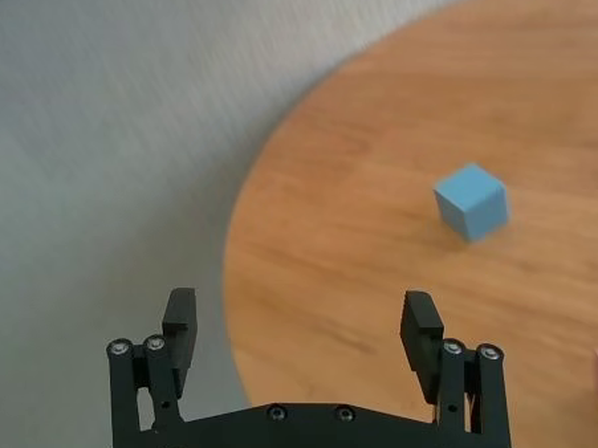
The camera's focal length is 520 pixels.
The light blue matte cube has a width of 4.3 cm.
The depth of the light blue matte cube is 30.8 cm.
